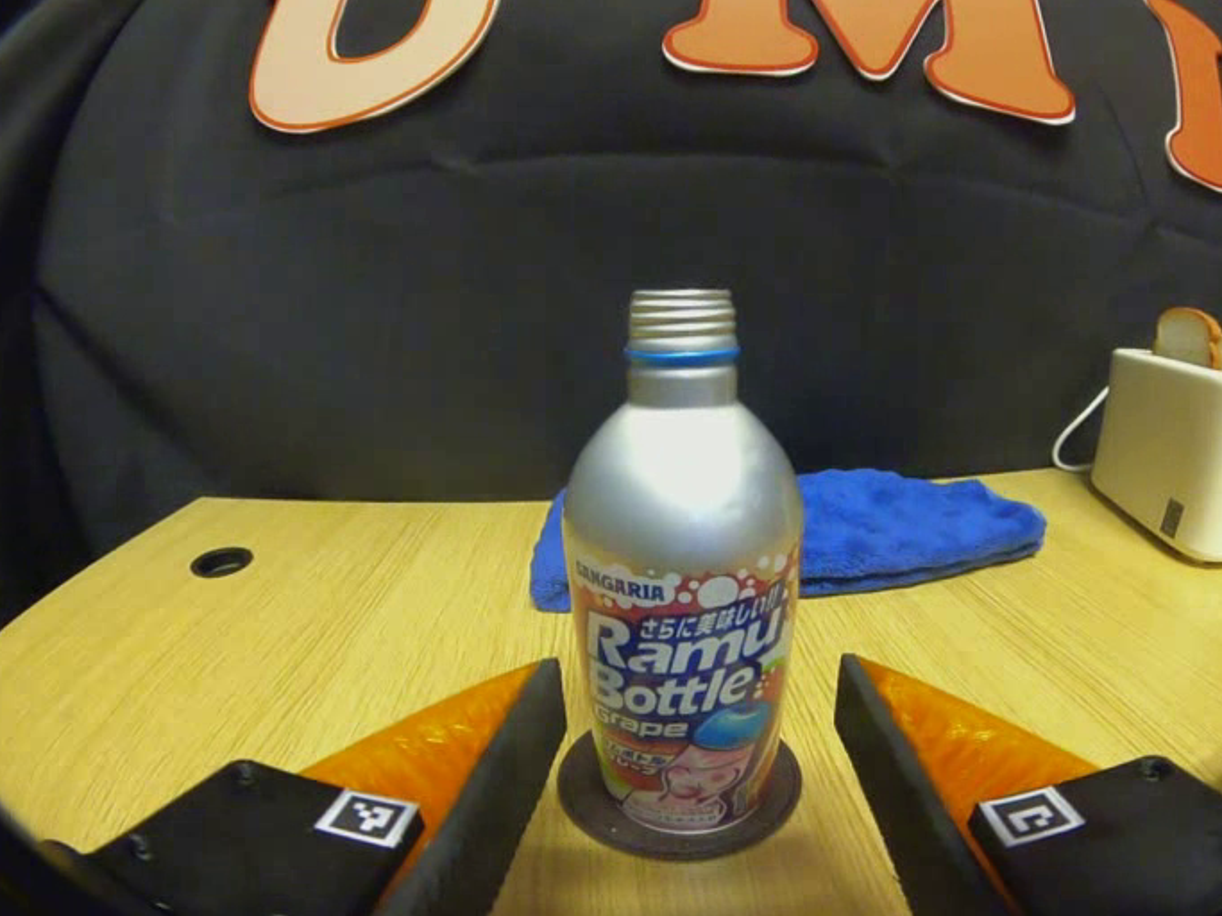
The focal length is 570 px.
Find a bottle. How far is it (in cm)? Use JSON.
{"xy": [682, 584], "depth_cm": 11.2}
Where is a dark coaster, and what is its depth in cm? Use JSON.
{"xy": [686, 845], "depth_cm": 13.9}
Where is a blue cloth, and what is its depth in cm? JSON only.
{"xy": [877, 530], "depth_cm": 34.5}
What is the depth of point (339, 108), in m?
0.320
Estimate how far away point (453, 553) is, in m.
0.363
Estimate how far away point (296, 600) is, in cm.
28.1
